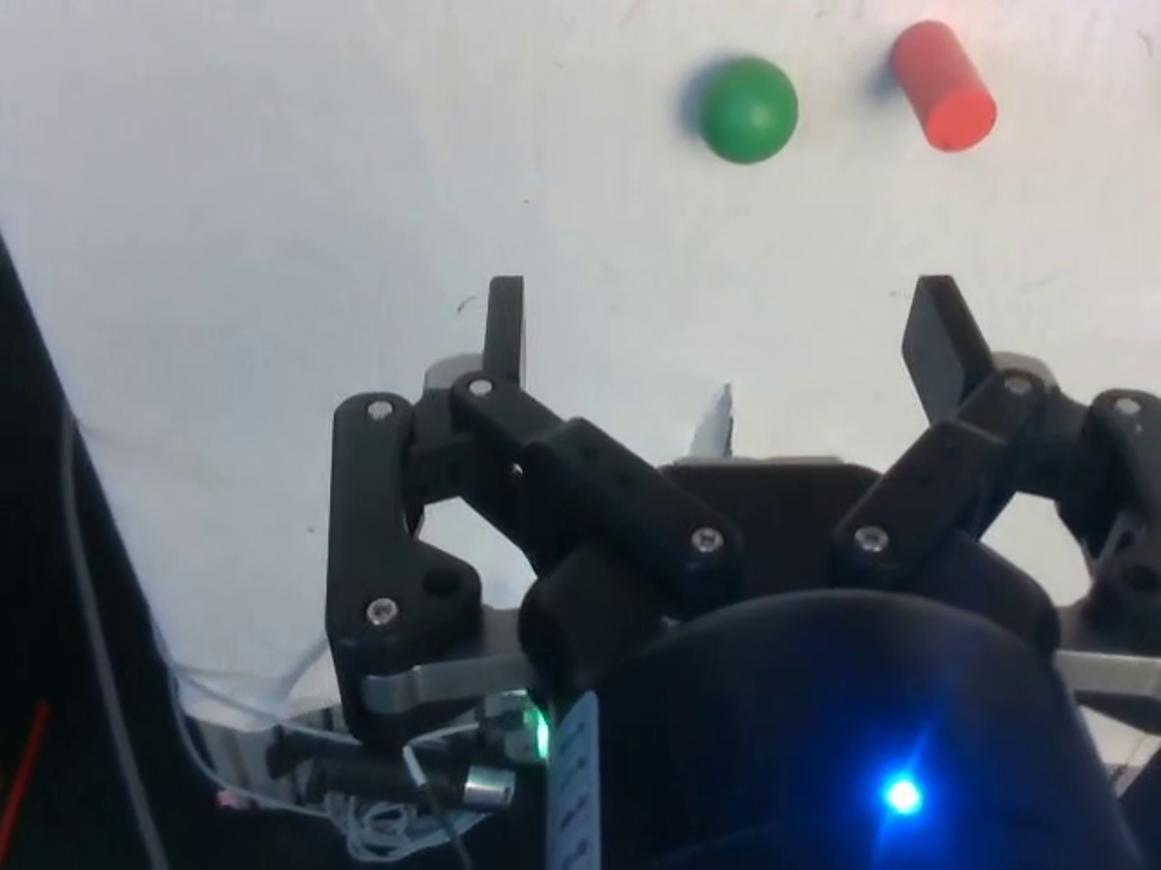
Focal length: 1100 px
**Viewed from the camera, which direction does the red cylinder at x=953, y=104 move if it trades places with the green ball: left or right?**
left

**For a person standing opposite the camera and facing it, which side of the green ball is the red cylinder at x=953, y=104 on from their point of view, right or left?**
left

